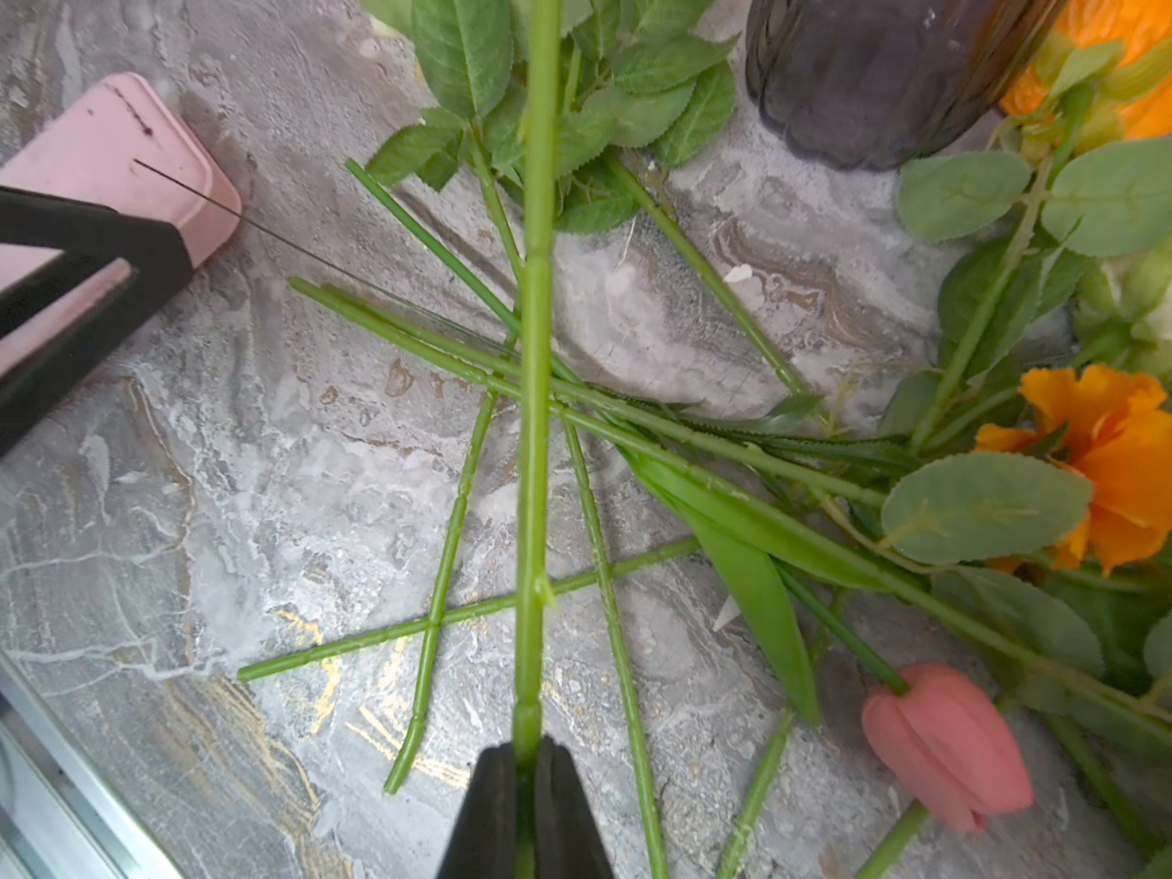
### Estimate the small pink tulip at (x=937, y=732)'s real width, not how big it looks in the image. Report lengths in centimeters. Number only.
3.5

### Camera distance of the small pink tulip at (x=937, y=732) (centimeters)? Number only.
16.4

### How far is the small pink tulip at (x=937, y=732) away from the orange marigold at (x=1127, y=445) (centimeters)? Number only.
9.3

